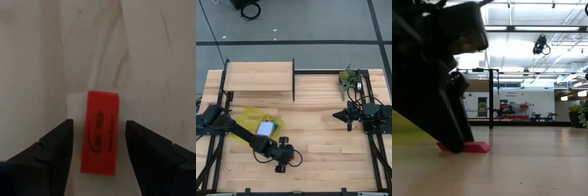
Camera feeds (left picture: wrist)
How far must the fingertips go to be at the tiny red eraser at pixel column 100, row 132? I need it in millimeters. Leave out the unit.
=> 2
